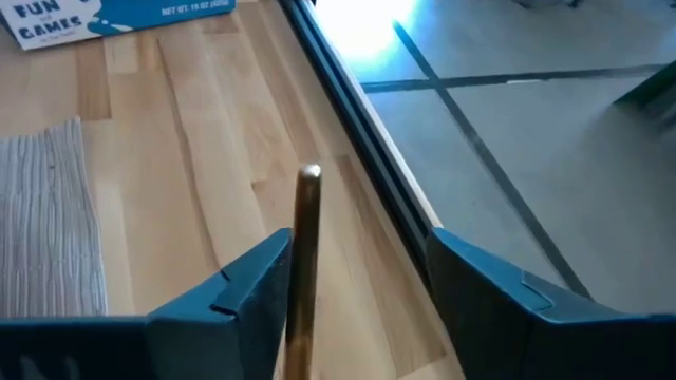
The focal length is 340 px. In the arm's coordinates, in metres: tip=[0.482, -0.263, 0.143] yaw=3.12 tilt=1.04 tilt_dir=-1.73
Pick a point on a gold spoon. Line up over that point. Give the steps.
Gold spoon: pixel (306, 243)
Going straight down, the gripper lands at: (299, 351)
Error right in the image ≈ -0.020 m (measured parallel to the ground, though from here the point appears right of the landing spot)
Error up in the image ≈ -0.008 m (measured parallel to the ground, though from here the point appears above the landing spot)
Image right, in the arm's axes = (cos(yaw), sin(yaw)) = (cos(3.12), sin(3.12)) = (-1.000, 0.022)
Image up, in the arm's axes = (-sin(yaw), cos(yaw)) = (-0.022, -1.000)
Move = error right * image right + error up * image up = -0.020 * (-1.000, 0.022) + (-0.008) * (-0.022, -1.000) = (0.020, 0.008) m
New position = tip + move = (0.482, -0.263) + (0.020, 0.008) = (0.502, -0.255) m
Length of the move = sqrt(0.020^2 + 0.008^2) = 0.022 m
Lined up to begin with (within 0.02 m)? 0.022 >= 0.02, so no
